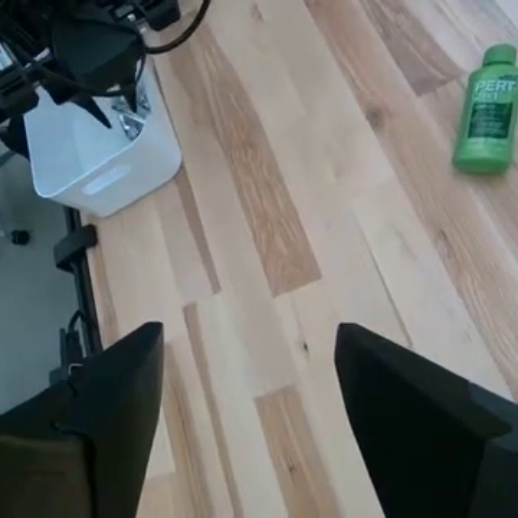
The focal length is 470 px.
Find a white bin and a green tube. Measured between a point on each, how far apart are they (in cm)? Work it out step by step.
White bin: pixel (105, 167), depth ≈ 44.3 cm
Green tube: pixel (482, 157), depth ≈ 33.8 cm
Offset across the image ≈ 29.7 cm
Depth offset = 44.3 − 33.8 = 10.5 cm
Distance = √(offset across the image² + depth offset²) = √(29.7² + 10.5²) = 31.5 cm
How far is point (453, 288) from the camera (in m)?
0.346
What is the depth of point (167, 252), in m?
0.475
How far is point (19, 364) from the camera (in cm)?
164.3
